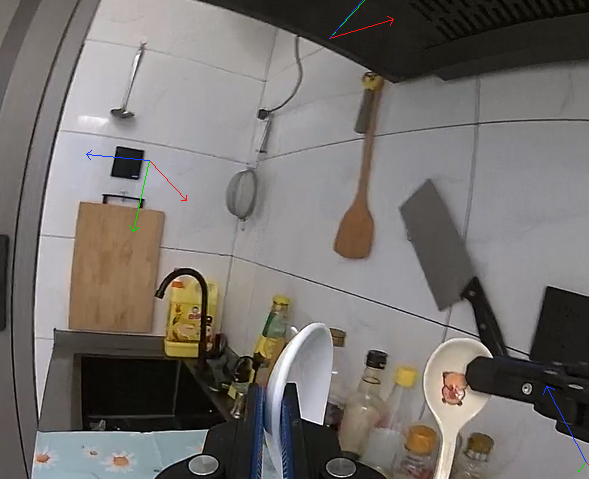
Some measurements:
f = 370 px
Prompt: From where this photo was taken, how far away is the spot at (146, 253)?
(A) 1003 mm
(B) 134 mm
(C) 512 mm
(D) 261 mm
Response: A

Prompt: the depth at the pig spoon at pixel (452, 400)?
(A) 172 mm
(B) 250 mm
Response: A

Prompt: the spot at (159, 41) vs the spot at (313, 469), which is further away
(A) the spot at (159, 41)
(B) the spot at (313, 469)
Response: A

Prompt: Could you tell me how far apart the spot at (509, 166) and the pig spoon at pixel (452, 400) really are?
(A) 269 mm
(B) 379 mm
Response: B

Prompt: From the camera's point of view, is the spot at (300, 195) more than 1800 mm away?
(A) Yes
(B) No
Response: B

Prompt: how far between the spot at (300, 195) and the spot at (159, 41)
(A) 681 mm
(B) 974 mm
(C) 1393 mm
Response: A

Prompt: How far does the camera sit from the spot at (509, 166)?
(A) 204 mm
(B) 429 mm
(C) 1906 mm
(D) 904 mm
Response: B

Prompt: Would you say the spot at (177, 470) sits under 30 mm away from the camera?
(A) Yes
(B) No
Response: B

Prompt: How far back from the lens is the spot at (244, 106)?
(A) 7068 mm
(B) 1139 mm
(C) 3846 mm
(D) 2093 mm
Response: B

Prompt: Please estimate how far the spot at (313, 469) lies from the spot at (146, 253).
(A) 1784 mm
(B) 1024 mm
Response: B

